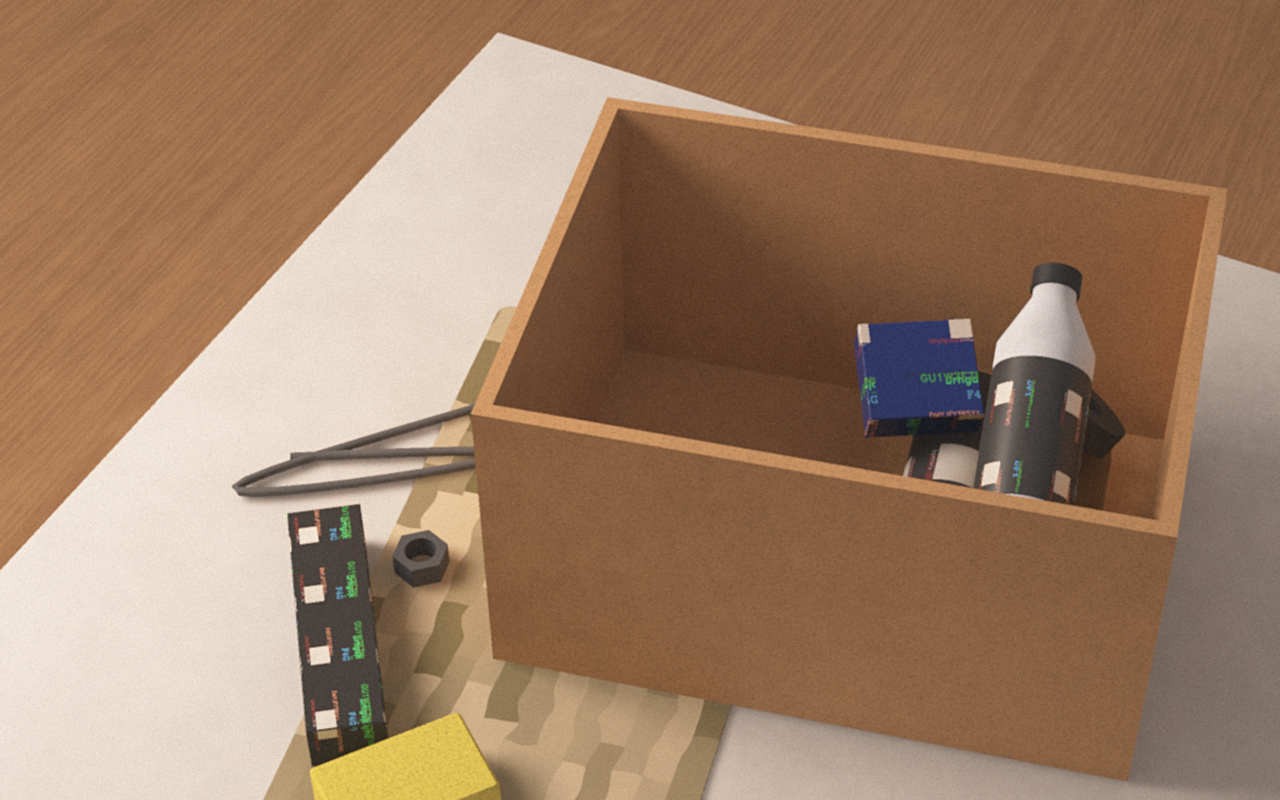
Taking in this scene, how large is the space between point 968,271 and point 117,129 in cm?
183.6

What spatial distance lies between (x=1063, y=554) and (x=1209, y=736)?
224 mm

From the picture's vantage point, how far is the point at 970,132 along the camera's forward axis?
10.503 feet

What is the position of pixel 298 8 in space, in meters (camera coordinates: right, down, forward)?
(-0.465, -0.533, 3.414)

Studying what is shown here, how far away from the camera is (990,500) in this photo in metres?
1.378

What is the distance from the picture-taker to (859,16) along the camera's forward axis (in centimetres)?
338.0

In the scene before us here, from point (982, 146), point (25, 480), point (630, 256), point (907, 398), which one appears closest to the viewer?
point (907, 398)

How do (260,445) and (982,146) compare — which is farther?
(982,146)

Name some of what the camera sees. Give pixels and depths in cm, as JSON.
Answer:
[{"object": "bottle", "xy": [1039, 395], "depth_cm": 145.2}]

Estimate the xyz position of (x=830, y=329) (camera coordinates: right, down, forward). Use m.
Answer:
(0.130, -0.048, 1.717)

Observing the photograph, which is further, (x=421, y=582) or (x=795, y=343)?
(x=795, y=343)

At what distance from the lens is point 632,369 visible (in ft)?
5.797

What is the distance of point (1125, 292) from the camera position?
1627mm

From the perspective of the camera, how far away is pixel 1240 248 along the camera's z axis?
3.036m

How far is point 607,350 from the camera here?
1.724m

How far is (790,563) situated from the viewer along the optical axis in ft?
4.762

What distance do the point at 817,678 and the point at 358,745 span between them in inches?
11.07

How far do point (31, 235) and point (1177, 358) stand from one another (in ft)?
5.963
